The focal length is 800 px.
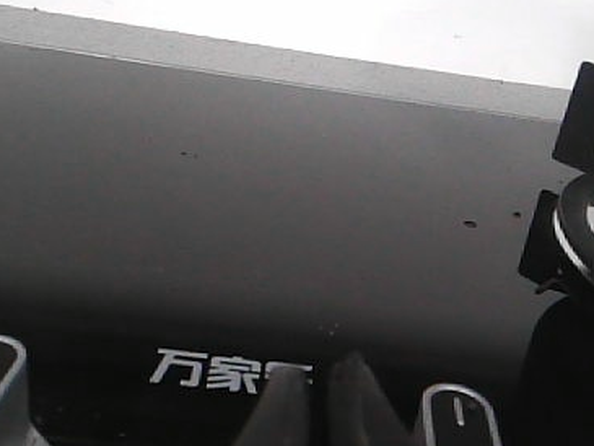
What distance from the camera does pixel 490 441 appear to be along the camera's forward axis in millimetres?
160

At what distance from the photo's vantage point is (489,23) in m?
0.541

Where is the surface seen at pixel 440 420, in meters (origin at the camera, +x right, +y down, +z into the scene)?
(0.029, 0.040, 0.165)

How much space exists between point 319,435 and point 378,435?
14 mm

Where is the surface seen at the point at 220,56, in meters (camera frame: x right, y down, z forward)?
(-0.048, -0.106, 0.508)

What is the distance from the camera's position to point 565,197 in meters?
0.349

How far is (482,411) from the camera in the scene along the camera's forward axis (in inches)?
6.69

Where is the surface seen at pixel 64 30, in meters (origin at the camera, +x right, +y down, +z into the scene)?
(-0.145, -0.121, 0.506)

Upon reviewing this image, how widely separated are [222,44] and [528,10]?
208mm

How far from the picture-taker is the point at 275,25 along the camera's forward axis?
0.542 metres

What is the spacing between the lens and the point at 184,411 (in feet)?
0.696

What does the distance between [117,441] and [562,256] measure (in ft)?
0.649

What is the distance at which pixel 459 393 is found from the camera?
17.4 centimetres

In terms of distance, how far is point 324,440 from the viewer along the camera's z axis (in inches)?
4.09

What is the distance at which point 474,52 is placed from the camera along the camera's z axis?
55.0 cm
